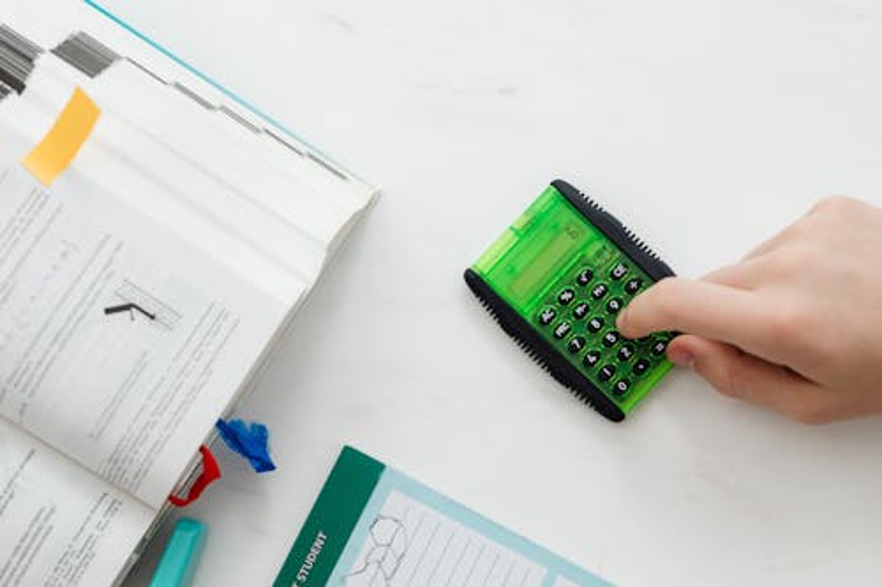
Q1. What is the depth value of the green and black calculator? No need to be exact.
A1. 742 millimetres

Q2. does the yellow sticky tape marker sit further than 2000 millimetres away from the lens
A2. No

Q3. What depth does the camera see point (584, 103) at? No need to be exact.
A3. 749 millimetres

